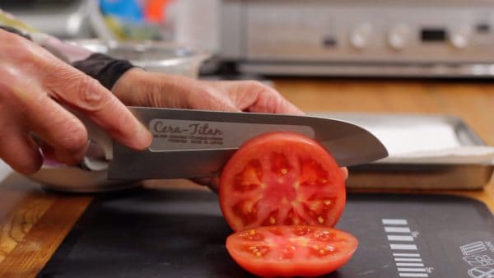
1. What's the actual width across the tomato slice @ (x=281, y=184)? Tell me briefly.
Looks like 7.8 centimeters.
2. What's the actual width across the knife? Tell me briefly.
Looks like 4.1 centimeters.
3. How far away from the viewer does the knife sit? Tell me briefly.
About 91.3 centimeters.
